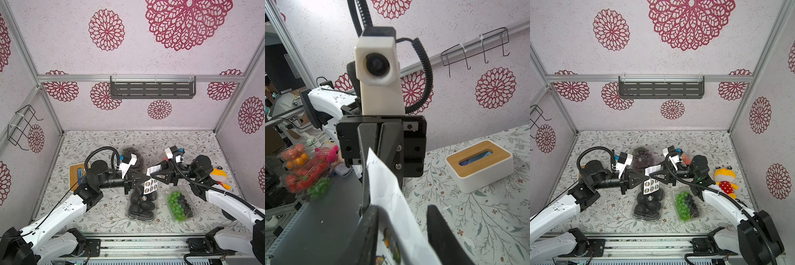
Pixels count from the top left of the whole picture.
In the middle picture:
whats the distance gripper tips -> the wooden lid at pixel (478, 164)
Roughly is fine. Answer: 443 mm
